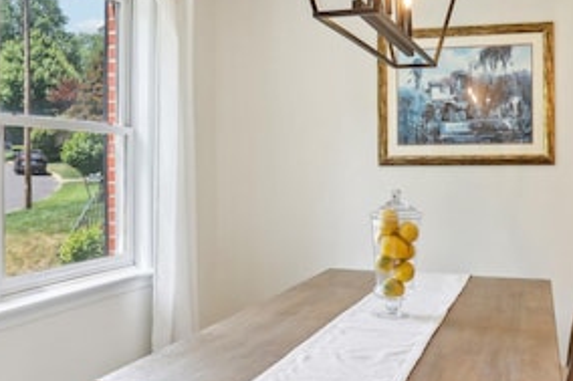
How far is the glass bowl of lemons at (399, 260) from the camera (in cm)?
186.1
